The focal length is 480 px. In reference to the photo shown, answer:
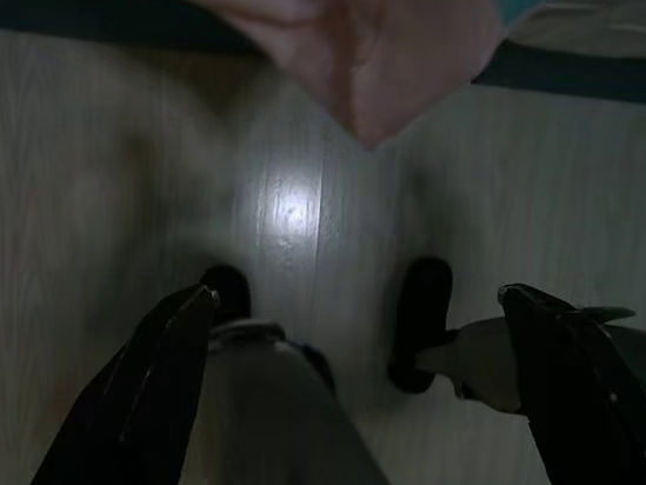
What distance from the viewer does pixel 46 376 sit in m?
0.60

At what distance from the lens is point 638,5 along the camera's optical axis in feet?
1.14

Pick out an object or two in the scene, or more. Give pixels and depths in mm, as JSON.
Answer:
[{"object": "floor", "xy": [298, 183], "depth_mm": 634}]

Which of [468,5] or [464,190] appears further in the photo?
[464,190]

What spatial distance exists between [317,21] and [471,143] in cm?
51.0

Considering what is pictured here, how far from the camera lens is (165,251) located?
24.11 inches

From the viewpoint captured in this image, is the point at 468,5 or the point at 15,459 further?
the point at 15,459

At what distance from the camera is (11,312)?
1.944ft

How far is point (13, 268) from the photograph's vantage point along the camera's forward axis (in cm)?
59.0

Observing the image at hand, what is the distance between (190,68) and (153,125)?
0.08 meters

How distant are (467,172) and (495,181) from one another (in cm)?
4.6

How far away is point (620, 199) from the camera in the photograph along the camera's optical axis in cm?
71.8

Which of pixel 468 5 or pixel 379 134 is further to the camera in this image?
pixel 379 134

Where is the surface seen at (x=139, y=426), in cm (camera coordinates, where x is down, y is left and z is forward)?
(2.7, 2.7, 7.0)

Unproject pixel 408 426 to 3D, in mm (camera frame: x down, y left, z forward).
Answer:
(266, -124, 684)

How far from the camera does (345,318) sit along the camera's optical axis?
2.150ft

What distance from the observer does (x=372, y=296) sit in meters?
0.66

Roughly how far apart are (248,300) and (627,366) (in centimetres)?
57.2
